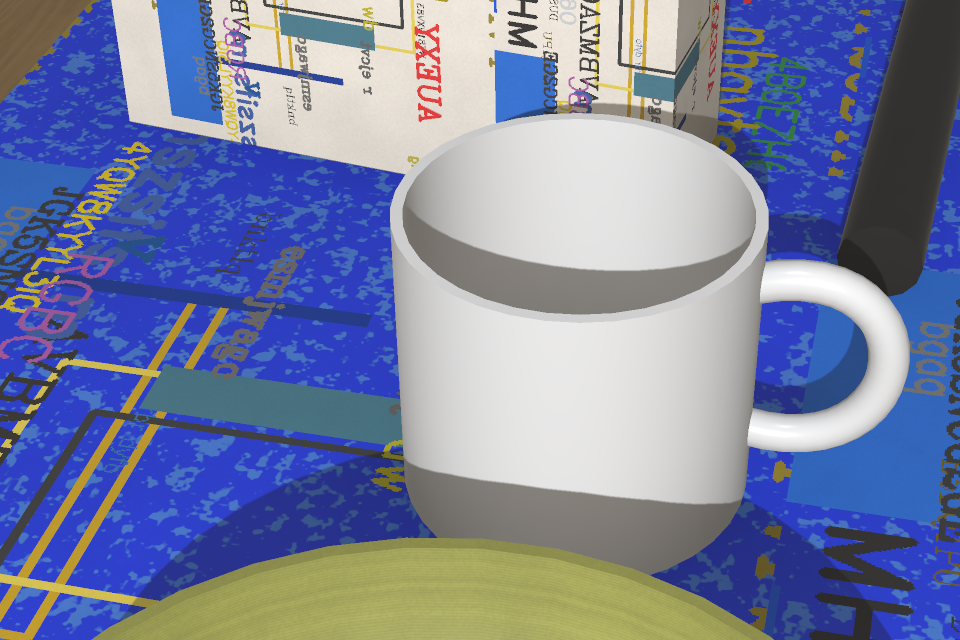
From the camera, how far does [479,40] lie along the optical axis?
22.49 inches

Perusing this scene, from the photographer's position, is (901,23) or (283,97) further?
(901,23)

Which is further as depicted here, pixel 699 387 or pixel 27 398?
pixel 27 398

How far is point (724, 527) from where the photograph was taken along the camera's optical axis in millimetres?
475

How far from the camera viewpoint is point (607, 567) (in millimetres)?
380

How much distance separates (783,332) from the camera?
541mm

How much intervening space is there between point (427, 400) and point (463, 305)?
1.50 inches

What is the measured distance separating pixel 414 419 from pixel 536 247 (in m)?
0.069

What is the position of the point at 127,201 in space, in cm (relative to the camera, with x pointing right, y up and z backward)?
(-11.4, 3.8, -60.3)

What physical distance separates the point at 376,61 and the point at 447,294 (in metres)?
0.186

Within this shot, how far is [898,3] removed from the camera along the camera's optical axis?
2.304ft

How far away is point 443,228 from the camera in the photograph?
1.581ft

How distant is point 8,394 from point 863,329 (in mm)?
238

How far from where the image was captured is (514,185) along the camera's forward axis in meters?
0.490

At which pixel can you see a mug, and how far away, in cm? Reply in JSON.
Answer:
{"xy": [609, 389], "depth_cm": 42.3}

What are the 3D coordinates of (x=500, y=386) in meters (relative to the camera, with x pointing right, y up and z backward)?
(0.005, -0.015, -0.428)

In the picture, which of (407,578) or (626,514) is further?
(626,514)

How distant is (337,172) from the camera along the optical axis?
61.5 centimetres
